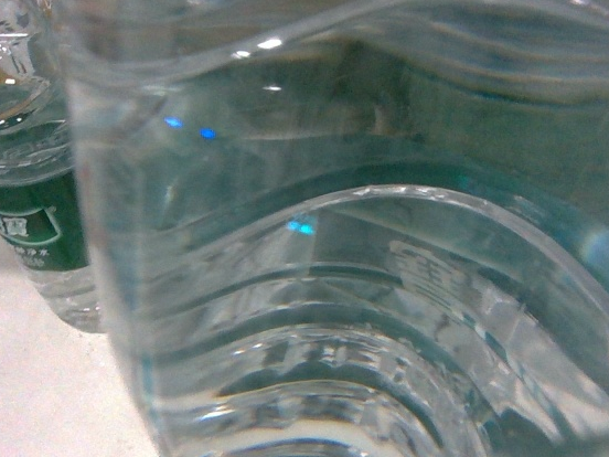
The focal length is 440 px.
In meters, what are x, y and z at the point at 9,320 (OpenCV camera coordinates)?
(-0.189, 0.059, 0.283)

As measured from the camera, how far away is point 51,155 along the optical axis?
18.6cm

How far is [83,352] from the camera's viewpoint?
0.865 feet

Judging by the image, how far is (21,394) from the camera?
9.65 inches

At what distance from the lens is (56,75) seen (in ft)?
0.570

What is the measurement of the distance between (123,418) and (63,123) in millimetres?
153

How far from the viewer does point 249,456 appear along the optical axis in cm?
9.9

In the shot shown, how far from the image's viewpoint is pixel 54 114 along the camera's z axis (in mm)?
178

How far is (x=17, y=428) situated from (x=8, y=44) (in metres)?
0.190

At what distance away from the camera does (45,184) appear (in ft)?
0.629

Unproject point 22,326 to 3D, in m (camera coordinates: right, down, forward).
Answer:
(-0.179, 0.062, 0.280)

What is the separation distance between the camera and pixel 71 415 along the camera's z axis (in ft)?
0.769

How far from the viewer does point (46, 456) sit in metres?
0.220

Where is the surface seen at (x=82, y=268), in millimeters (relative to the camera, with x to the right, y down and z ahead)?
(-114, 21, 227)

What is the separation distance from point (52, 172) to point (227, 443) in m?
0.147
